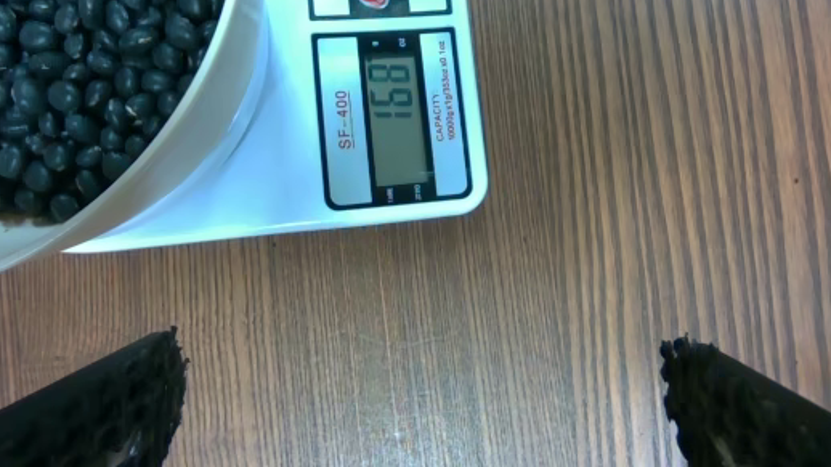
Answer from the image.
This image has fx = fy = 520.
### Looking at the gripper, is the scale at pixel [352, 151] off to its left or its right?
left

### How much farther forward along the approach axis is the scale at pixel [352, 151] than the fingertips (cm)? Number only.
11.2

